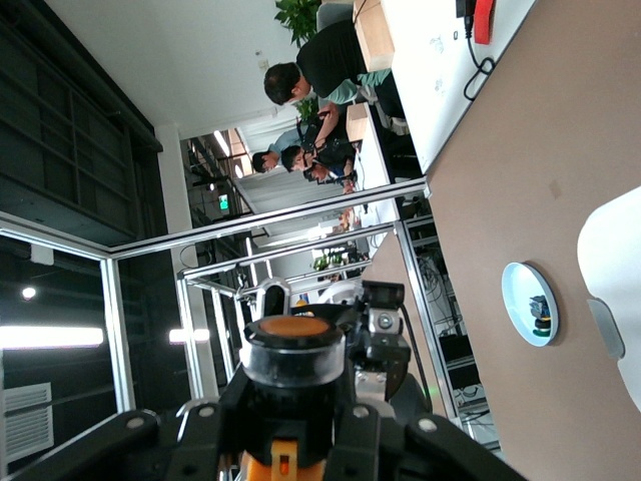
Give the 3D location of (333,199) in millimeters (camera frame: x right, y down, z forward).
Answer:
(36, -152, 1400)

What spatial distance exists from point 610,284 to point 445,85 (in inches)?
31.68

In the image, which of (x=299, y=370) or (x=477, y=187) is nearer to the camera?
(x=299, y=370)

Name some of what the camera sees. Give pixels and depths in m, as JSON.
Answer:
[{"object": "orange switch", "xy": [292, 374], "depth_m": 0.132}]

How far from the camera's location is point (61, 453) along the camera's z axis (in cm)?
9.9

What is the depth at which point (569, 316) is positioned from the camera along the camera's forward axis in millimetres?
723

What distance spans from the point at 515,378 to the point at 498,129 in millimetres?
640

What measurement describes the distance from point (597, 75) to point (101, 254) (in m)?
1.428

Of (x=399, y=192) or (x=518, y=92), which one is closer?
(x=518, y=92)

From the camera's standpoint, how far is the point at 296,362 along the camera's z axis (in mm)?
132

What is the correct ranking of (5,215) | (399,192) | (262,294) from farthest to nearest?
(399,192)
(5,215)
(262,294)

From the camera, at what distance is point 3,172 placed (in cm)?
296.2

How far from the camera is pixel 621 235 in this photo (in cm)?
36.1

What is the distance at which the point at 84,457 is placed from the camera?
3.79 inches

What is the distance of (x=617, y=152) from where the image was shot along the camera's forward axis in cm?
53.4

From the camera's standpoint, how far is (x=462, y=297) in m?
1.283

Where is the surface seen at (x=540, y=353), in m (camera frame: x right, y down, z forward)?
(0.484, 0.248, 0.857)

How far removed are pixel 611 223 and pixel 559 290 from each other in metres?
0.420
